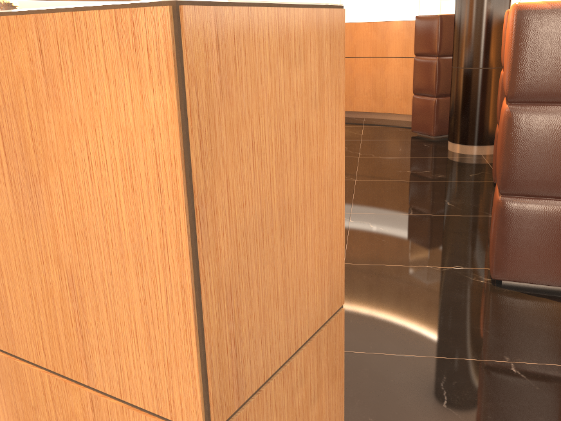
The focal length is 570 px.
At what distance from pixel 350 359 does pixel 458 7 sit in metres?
4.76

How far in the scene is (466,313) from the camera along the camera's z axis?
9.55 ft

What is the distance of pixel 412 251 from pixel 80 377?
3106 mm

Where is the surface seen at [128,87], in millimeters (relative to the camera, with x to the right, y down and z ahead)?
(-166, -135, 620)

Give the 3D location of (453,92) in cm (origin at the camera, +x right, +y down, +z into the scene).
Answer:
(192, -131, 632)

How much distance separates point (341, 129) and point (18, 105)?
48 centimetres

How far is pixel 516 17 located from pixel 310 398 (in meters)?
2.45

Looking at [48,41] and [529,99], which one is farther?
[529,99]

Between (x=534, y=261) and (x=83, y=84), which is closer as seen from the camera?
(x=83, y=84)

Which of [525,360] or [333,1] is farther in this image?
[525,360]

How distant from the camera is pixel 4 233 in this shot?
2.71 feet

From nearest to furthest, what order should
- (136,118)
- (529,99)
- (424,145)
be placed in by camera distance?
(136,118), (529,99), (424,145)

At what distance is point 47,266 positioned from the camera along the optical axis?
0.79 m

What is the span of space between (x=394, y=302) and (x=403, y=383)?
718 millimetres

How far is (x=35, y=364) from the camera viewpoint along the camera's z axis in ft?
2.92

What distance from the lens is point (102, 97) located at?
64 centimetres

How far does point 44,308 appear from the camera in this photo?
824 mm

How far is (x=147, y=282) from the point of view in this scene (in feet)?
2.28

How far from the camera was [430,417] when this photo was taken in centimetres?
216

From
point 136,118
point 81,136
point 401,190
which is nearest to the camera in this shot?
point 136,118

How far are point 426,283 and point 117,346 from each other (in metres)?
2.72

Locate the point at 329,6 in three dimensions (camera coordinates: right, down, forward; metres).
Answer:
(0.07, -0.31, 0.85)

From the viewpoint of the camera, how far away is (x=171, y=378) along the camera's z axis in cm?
72
